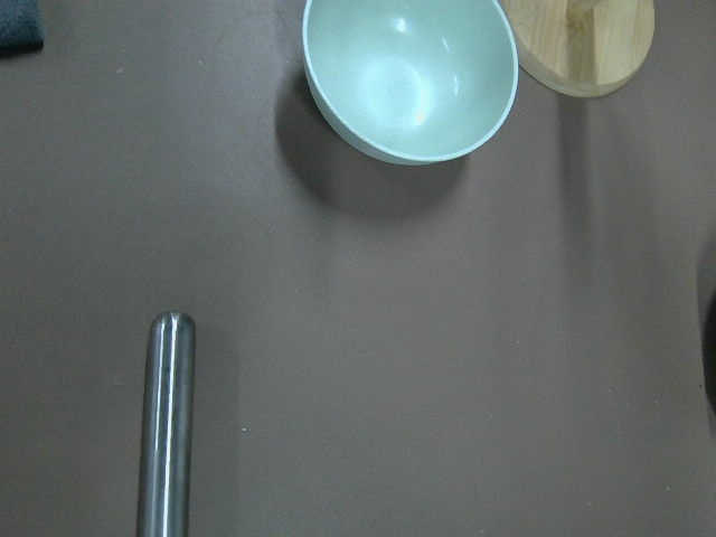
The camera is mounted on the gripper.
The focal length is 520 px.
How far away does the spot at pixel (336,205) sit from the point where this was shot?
332 mm
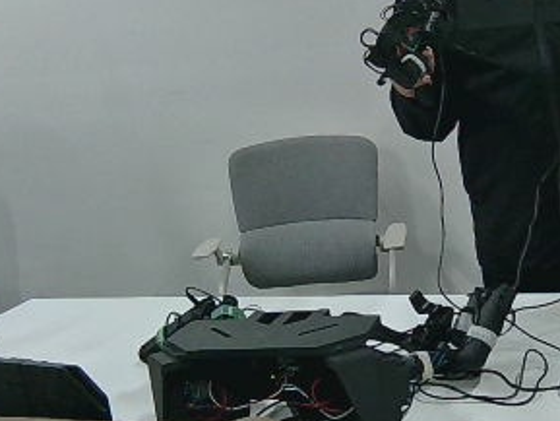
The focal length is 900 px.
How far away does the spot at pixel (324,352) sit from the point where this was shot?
962 mm
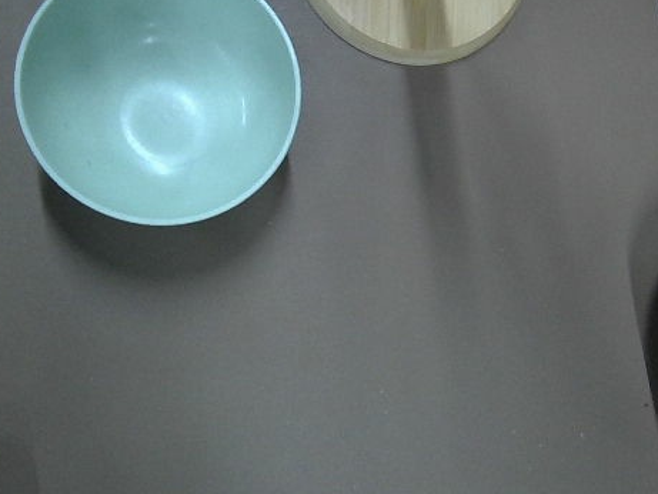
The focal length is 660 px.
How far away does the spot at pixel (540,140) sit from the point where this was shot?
404 mm
